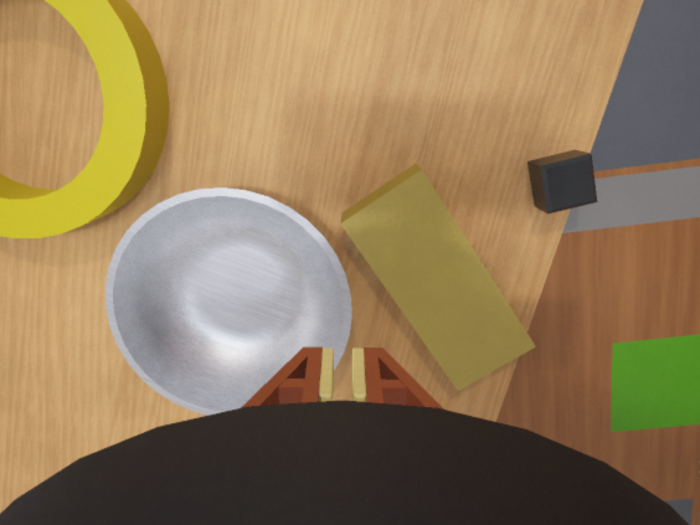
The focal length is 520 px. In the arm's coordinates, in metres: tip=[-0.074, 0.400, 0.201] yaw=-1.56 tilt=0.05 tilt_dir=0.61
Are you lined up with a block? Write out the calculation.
Block: at (436, 277)
Where the gripper would land: (350, 238)
Gap right in the image ≈ 0.034 m
Gap up in the image ≈ -0.009 m
Image right, in the arm's axes = (cos(yaw), sin(yaw)) = (cos(-1.56), sin(-1.56)) = (0.011, -1.000)
Image up, in the arm's axes = (-sin(yaw), cos(yaw)) = (1.000, 0.011)
Move = gap right × image right + gap up × image up = 0.034 × (0.011, -1.000) + (-0.009) × (1.000, 0.011) = (-0.009, -0.034) m
Target = tip + move = (-0.074, 0.400) + (-0.009, -0.034) = (-0.083, 0.366) m
Length of the move = √((-0.009)² + (-0.034)²) = 0.035 m
Lined up (within 0.02 m)? 0.035 ≥ 0.02, so no
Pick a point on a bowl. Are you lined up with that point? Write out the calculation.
Bowl: at (222, 296)
Where the gripper would land: (350, 238)
Gap right in the image ≈ -0.056 m
Gap up in the image ≈ -0.025 m
Image right, in the arm's axes = (cos(yaw), sin(yaw)) = (cos(-1.56), sin(-1.56)) = (0.011, -1.000)
Image up, in the arm's axes = (-sin(yaw), cos(yaw)) = (1.000, 0.011)
Move = gap right × image right + gap up × image up = -0.056 × (0.011, -1.000) + (-0.025) × (1.000, 0.011) = (-0.026, 0.056) m
Target = tip + move = (-0.074, 0.400) + (-0.026, 0.056) = (-0.100, 0.456) m
Length of the move = √((-0.026)² + 0.056²) = 0.062 m
Lined up (within 0.02 m)? 0.062 ≥ 0.02, so no
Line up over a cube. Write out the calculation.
Cube: at (562, 181)
Where the gripper would land: (350, 238)
Gap right in the image ≈ 0.079 m
Gap up in the image ≈ 0.029 m
Image right, in the arm's axes = (cos(yaw), sin(yaw)) = (cos(-1.56), sin(-1.56)) = (0.011, -1.000)
Image up, in the arm's axes = (-sin(yaw), cos(yaw)) = (1.000, 0.011)
Move = gap right × image right + gap up × image up = 0.079 × (0.011, -1.000) + 0.029 × (1.000, 0.011) = (0.030, -0.079) m
Target = tip + move = (-0.074, 0.400) + (0.030, -0.079) = (-0.044, 0.321) m
Length of the move = √(0.030² + (-0.079)²) = 0.085 m
Lined up to begin with (within 0.02 m)? 0.085 ≥ 0.02, so no
